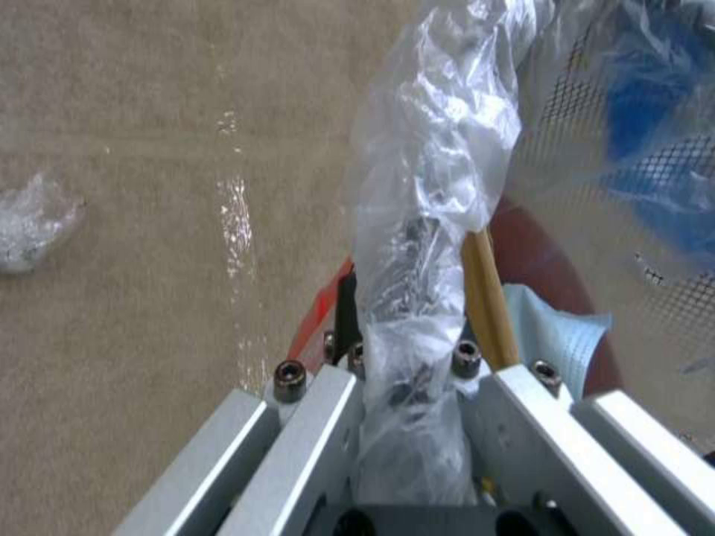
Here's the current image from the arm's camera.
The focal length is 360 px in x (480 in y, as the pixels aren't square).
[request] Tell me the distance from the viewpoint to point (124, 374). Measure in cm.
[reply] The depth is 40.7 cm.
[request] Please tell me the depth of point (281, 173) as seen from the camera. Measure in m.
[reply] It's 0.588 m away.
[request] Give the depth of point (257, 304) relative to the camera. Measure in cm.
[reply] Point (257, 304) sits about 50.2 cm away.
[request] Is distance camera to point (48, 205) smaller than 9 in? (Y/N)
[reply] N
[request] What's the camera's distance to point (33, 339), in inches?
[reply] Roughly 15.1 in from the viewpoint.
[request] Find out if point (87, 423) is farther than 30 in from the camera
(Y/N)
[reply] N
